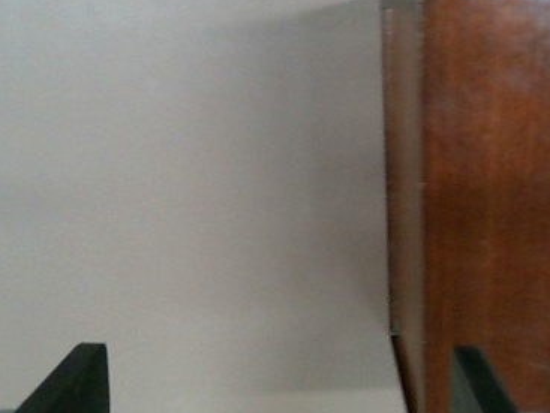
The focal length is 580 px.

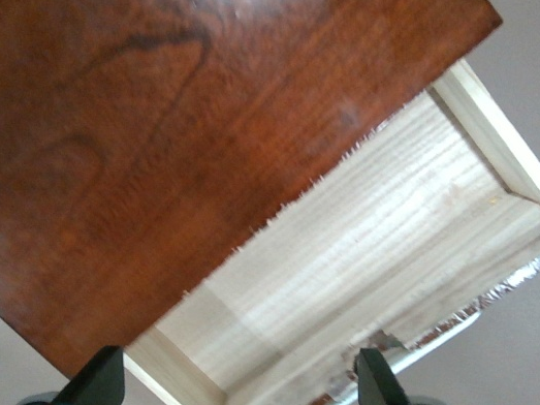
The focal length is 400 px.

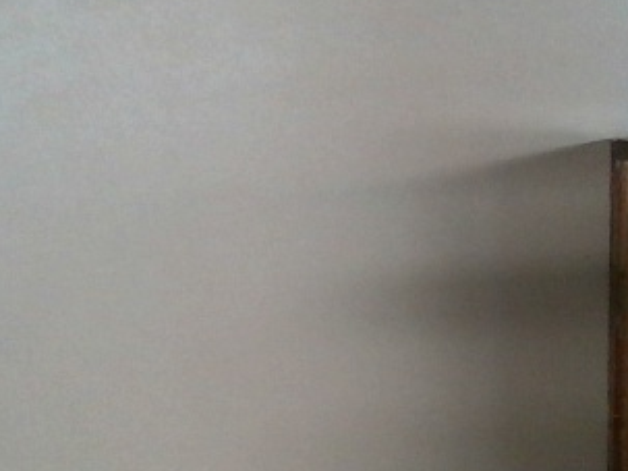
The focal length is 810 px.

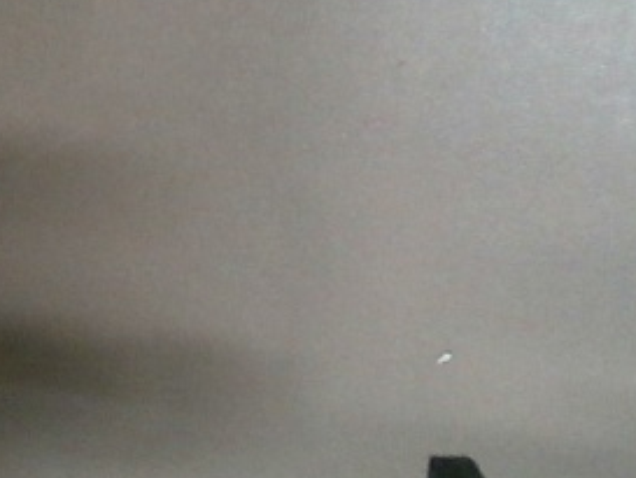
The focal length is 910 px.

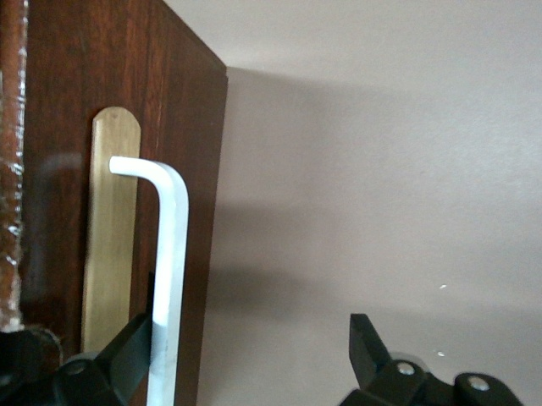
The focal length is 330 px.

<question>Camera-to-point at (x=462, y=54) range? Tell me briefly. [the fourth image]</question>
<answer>About 27.4 centimeters from the camera.</answer>
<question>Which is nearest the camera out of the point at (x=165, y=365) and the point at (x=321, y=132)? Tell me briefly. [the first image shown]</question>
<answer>It looks like the point at (x=321, y=132) is nearer.</answer>
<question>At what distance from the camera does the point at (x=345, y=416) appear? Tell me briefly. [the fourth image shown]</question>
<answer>It's about 29.0 centimeters away.</answer>
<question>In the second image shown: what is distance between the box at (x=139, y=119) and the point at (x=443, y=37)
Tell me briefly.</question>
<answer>I'd say 16.8 centimeters.</answer>
